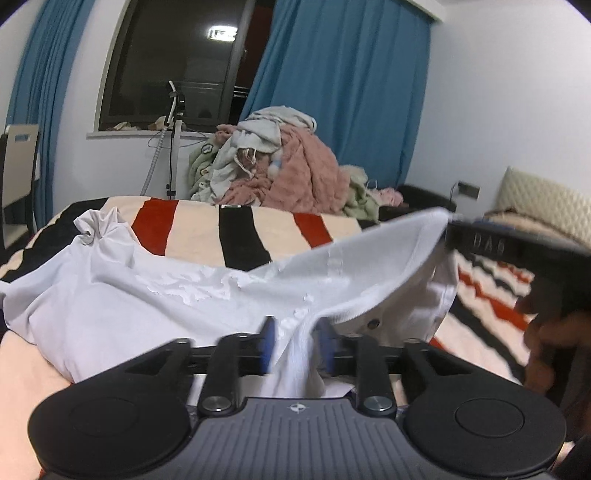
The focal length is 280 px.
Is the camera more than 3 m away from the point at (183, 135)? Return JSON. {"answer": false}
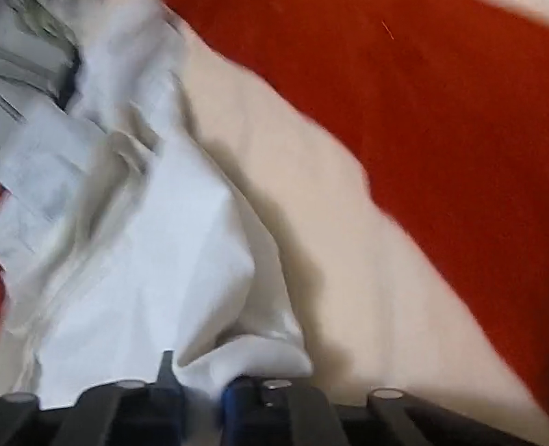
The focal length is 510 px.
Is the camera more than 0.4 m away from the point at (28, 286)? Return JSON. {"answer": false}
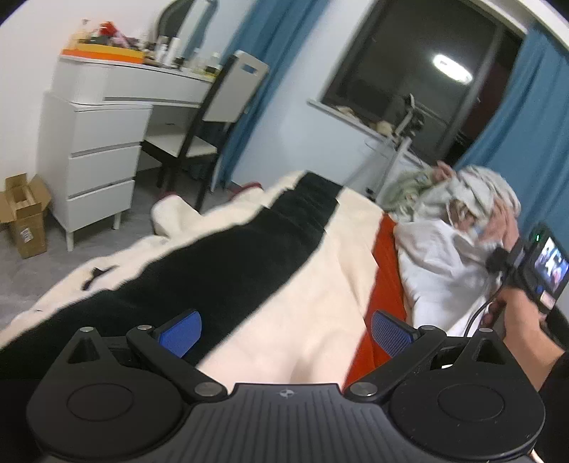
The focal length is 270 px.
Is the camera more than 0.6 m away from the point at (397, 282)? Return JSON. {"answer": false}
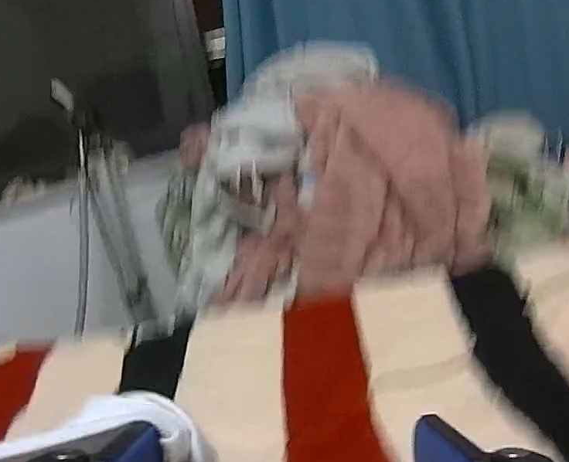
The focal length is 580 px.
Is the camera more than 0.7 m away from the point at (155, 297)? Return JSON. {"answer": true}
